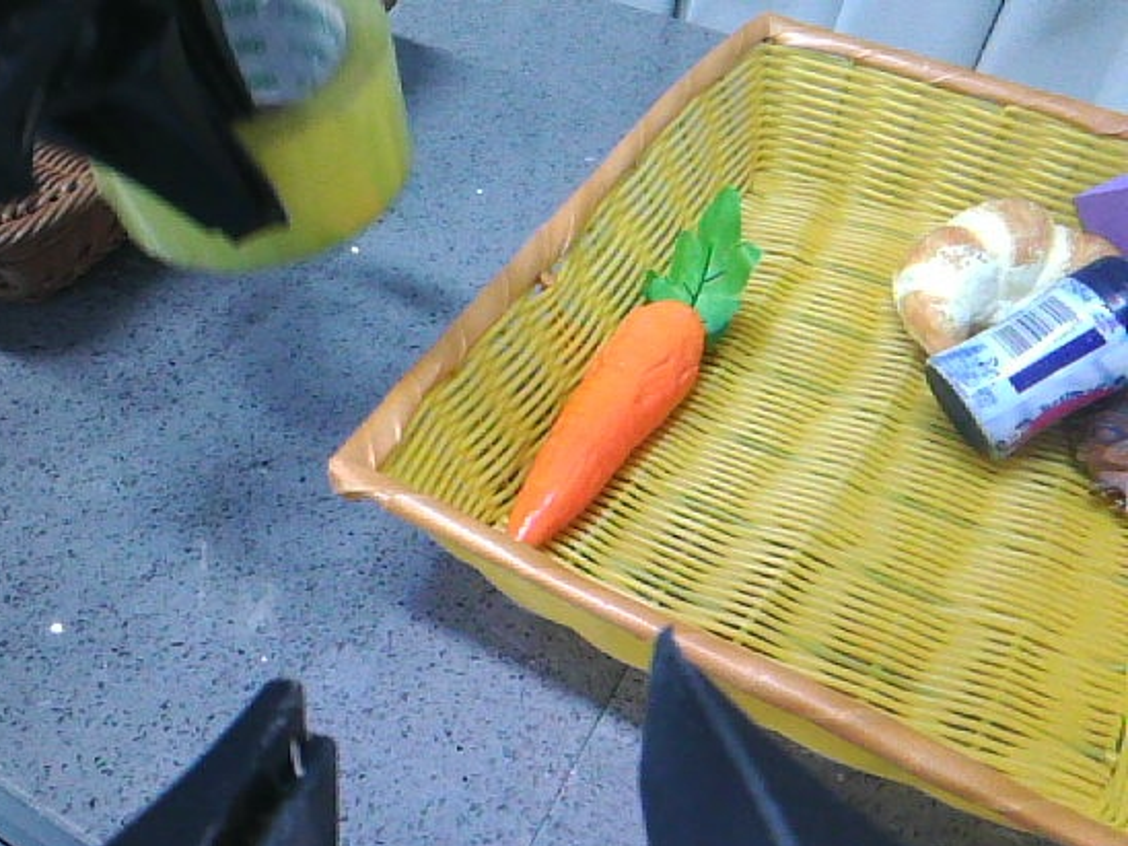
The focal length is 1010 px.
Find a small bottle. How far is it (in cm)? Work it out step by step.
Location: (1048, 361)
Opposite edges: (1021, 311), (1078, 409)
Size in the image = sqrt((1078 - 1021)**2 + (409 - 311)**2) = 113 px
Physical size ~ 4.2 cm
Distance from the camera = focal length * physical size / size in the image = 1010 * 4.2 / 113 = 37.5 cm
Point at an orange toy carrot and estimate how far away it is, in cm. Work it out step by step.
Location: (641, 375)
Opposite edges: (601, 347), (679, 400)
Size in the image = sqrt((679 - 601)**2 + (400 - 347)**2) = 94 px
Physical size ~ 3.7 cm
Distance from the camera = focal length * physical size / size in the image = 1010 * 3.7 / 94 = 39.8 cm
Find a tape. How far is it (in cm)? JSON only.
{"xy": [330, 149], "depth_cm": 30.7}
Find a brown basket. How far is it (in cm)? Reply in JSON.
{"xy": [27, 248], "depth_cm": 40.9}
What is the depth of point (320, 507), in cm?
39.6
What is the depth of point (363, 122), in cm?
31.3
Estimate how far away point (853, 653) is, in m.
0.347
